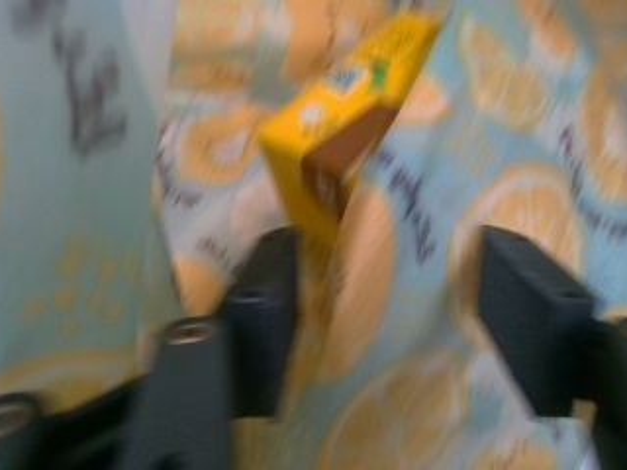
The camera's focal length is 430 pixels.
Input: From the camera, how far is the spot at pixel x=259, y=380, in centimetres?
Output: 7.7 cm
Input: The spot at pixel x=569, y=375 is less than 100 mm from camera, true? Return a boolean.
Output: true
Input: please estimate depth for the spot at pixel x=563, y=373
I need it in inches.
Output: 2.5 in
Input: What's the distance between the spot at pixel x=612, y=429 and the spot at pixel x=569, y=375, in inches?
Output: 0.4 in
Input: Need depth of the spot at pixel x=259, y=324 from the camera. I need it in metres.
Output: 0.074 m
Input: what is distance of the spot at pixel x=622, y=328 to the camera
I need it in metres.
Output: 0.059 m
